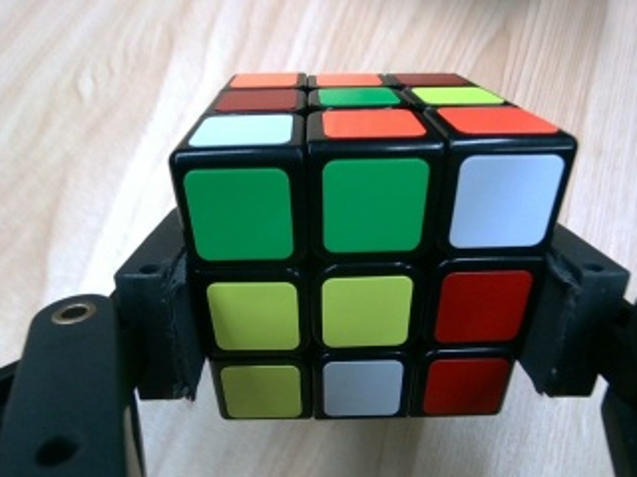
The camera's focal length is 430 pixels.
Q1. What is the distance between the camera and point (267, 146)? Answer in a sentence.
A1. In camera coordinates, point (267, 146) has a depth of 2.7 inches.

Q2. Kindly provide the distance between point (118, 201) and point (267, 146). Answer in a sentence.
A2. The direct distance between point (118, 201) and point (267, 146) works out to 4.4 inches.

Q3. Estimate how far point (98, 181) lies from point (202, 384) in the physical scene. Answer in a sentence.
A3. Point (202, 384) and point (98, 181) sit about 3.4 inches from each other.

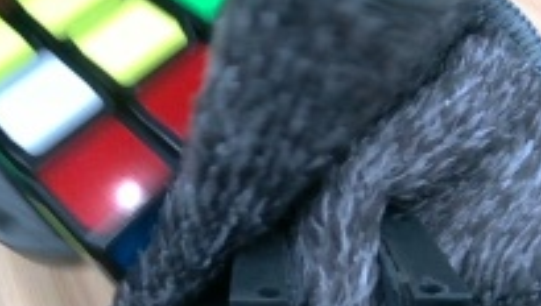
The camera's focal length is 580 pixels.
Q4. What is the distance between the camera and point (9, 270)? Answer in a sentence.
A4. In camera coordinates, point (9, 270) has a depth of 9.0 inches.

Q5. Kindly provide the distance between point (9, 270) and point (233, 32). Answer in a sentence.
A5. The direct distance between point (9, 270) and point (233, 32) works out to 7.6 inches.

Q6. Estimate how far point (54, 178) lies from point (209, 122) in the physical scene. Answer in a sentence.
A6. Point (209, 122) and point (54, 178) sit about 1.4 inches from each other.

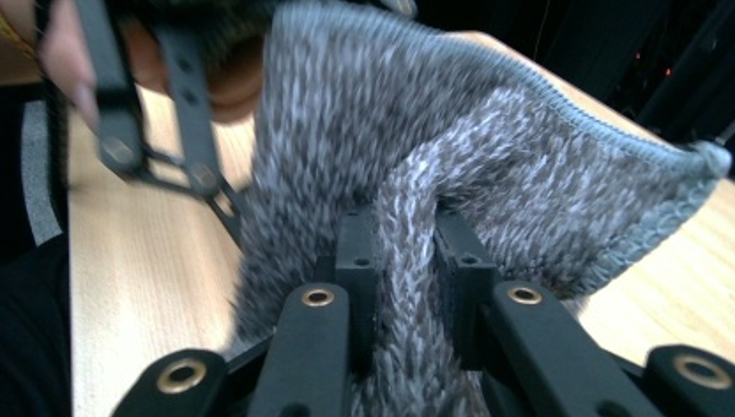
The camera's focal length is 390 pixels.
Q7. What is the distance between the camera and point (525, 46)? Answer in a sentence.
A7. In camera coordinates, point (525, 46) has a depth of 54.2 inches.

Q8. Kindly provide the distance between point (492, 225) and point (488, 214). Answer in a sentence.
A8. The direct distance between point (492, 225) and point (488, 214) works out to 0.1 inches.

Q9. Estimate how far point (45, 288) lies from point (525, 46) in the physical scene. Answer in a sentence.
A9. Point (525, 46) and point (45, 288) sit about 59.4 inches from each other.

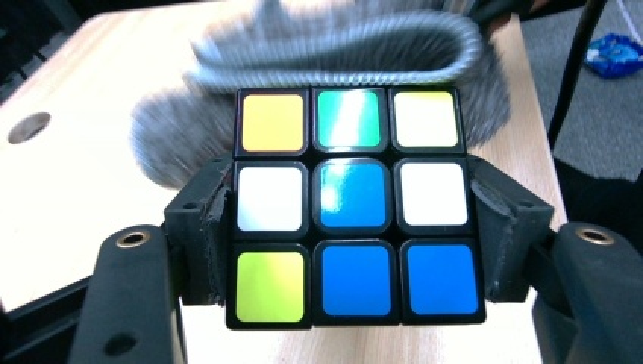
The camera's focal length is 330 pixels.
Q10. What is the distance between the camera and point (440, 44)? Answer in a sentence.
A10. In camera coordinates, point (440, 44) has a depth of 4.7 inches.

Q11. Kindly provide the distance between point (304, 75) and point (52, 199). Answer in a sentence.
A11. The direct distance between point (304, 75) and point (52, 199) works out to 11.8 inches.

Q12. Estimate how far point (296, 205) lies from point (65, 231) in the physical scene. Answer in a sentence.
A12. Point (65, 231) and point (296, 205) sit about 10.8 inches from each other.

